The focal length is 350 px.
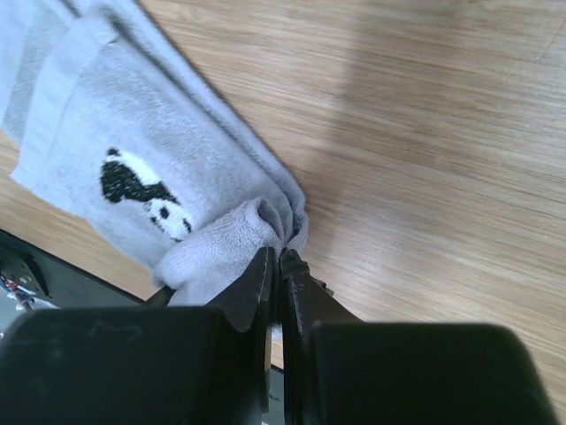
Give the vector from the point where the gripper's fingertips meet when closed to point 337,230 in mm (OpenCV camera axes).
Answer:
(28, -9, 14)

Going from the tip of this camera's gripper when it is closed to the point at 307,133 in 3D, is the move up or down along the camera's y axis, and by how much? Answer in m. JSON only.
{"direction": "up", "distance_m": 0.050}

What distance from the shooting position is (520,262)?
13.2 centimetres

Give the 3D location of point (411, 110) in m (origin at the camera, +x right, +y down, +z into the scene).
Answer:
(0.044, -0.035, 0.118)

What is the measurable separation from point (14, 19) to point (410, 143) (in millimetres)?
197

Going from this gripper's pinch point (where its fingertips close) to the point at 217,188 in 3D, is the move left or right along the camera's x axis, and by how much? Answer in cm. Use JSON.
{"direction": "left", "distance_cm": 2.9}

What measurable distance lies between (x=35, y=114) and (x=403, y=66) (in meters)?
0.195

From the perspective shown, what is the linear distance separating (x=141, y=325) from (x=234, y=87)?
0.126 m

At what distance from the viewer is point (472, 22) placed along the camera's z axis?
9.7cm

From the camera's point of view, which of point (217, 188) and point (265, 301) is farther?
point (217, 188)

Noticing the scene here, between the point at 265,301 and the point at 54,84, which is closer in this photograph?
the point at 265,301

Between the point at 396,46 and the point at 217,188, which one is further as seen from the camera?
the point at 217,188

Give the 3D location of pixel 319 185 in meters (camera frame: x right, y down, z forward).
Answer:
(0.016, -0.012, 0.153)

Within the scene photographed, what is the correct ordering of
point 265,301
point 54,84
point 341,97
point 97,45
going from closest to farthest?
point 265,301 → point 341,97 → point 97,45 → point 54,84

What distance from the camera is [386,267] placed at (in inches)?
6.44

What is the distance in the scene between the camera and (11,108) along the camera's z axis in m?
0.202

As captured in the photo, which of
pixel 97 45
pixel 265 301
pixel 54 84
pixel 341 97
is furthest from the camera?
pixel 54 84

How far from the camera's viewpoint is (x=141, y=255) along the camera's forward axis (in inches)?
9.00

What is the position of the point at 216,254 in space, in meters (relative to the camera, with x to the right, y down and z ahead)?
(-0.034, 0.021, 0.172)

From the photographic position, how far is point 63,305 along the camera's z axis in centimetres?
40.9

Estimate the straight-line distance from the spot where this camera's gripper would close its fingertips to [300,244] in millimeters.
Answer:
19

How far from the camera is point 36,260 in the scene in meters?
0.365

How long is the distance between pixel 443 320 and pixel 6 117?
0.275m

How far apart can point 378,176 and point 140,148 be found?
114mm

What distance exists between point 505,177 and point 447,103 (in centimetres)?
3.3

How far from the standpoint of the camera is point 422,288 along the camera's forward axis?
0.528 ft

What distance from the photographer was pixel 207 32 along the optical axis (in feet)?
0.439
